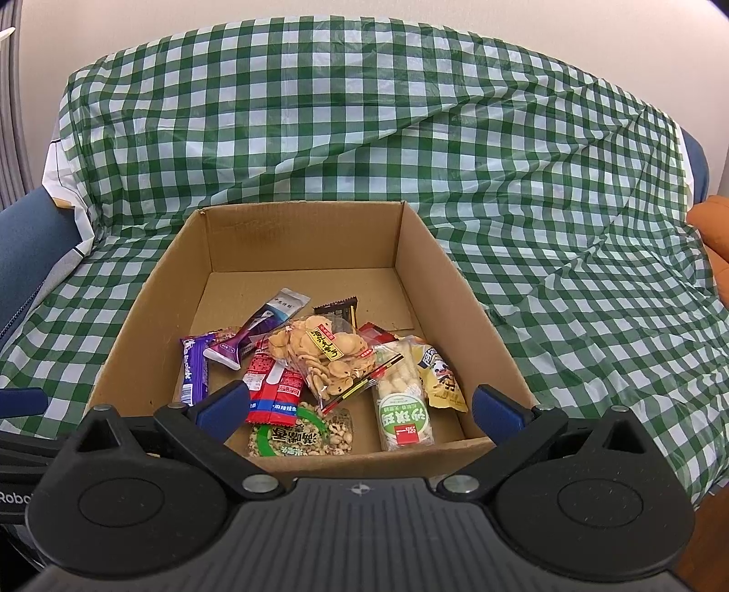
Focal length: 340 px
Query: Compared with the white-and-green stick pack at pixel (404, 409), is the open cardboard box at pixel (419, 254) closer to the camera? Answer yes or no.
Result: No
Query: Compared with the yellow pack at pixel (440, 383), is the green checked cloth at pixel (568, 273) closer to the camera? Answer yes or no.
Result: No
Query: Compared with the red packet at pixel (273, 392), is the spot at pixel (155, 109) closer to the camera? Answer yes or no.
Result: No
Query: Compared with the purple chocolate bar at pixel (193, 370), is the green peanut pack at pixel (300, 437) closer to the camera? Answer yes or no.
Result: Yes
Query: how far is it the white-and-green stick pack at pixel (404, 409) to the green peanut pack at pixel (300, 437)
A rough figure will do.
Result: 9 centimeters
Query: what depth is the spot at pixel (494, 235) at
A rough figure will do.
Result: 63 centimeters
